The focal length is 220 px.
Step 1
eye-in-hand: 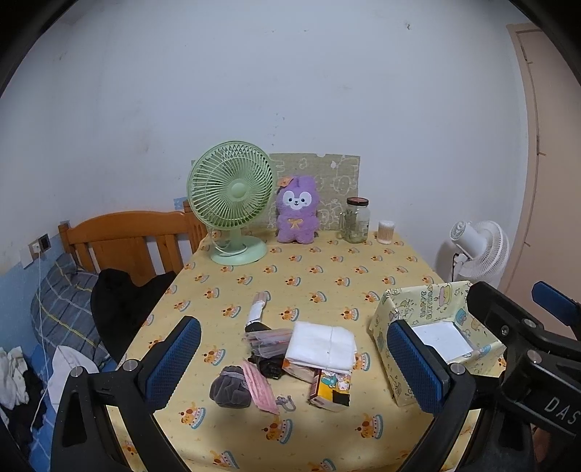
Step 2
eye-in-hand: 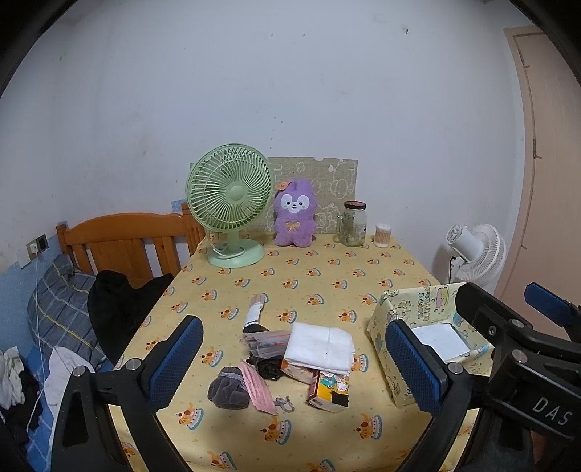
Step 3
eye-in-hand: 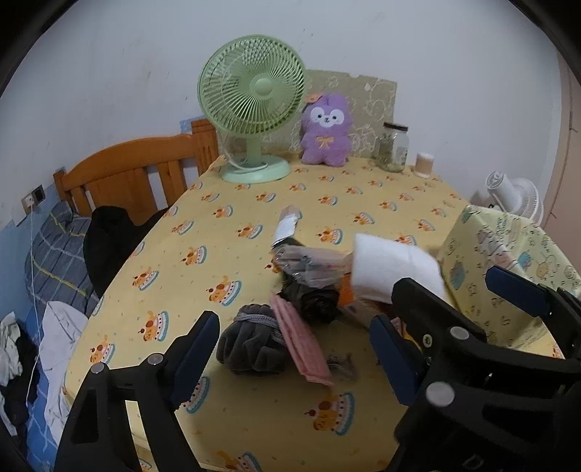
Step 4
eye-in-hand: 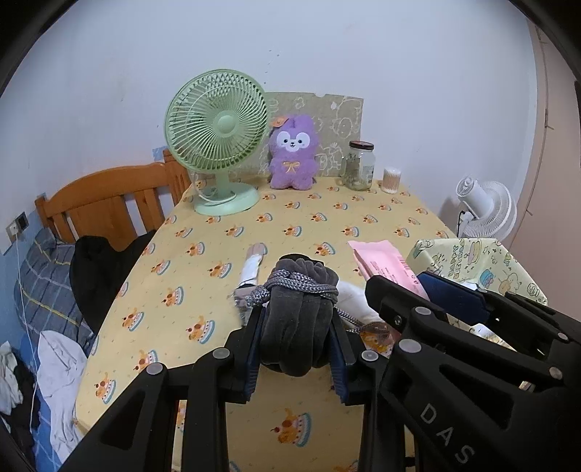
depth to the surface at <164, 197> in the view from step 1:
73.7 cm
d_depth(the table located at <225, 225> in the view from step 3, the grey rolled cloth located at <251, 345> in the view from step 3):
18.4 cm
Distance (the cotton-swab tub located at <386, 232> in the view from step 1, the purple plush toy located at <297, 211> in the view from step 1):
30.4 cm
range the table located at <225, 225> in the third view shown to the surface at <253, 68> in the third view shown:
28.6 cm
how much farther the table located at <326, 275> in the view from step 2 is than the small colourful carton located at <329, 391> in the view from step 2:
32.3 cm
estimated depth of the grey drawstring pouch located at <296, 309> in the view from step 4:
9.7 cm
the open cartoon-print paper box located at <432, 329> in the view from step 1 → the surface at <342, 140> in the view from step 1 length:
63.4 cm
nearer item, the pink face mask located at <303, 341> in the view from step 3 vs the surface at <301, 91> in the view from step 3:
The pink face mask located at <303, 341> in the view from step 3
